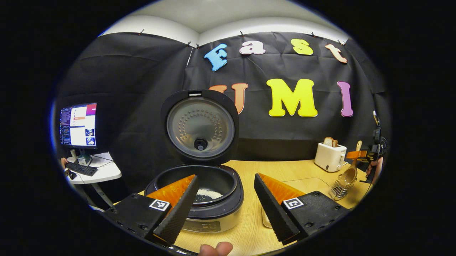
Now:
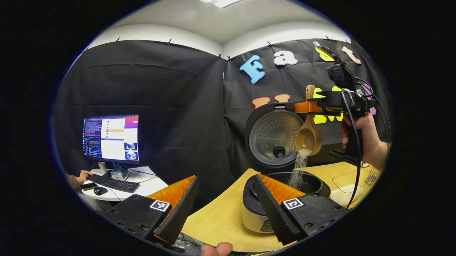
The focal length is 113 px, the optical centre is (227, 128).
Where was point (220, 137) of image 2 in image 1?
hidden
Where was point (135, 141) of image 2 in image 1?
[93, 127]
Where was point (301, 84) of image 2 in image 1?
[262, 74]
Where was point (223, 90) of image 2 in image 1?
[184, 77]
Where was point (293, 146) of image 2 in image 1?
[218, 139]
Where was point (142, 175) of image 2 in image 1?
[101, 160]
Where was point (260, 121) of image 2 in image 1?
[176, 109]
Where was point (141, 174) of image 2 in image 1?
[101, 159]
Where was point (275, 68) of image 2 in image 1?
[239, 57]
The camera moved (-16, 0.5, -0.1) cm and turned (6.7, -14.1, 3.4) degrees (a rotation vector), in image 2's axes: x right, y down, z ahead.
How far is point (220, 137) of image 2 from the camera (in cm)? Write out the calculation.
Same point in image 1: hidden, so can't triangulate
Estimated depth ≈ 101.2 cm
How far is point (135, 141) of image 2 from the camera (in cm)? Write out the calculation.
Same point in image 1: (93, 127)
Lens distortion: too large to triangulate
Estimated depth ≈ 39.4 cm
